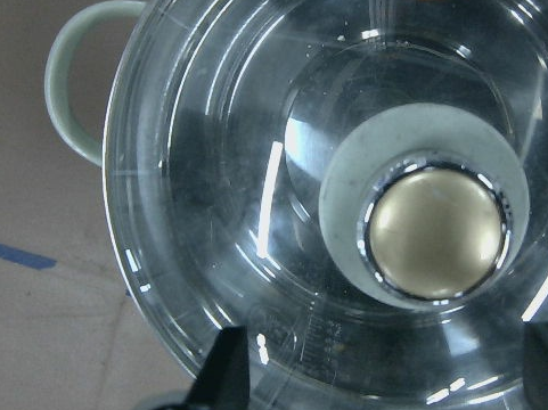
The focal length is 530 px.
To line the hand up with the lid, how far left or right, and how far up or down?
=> 4.9 centimeters right and 9.0 centimeters up.
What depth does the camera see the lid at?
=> Approximately 28.6 centimeters.
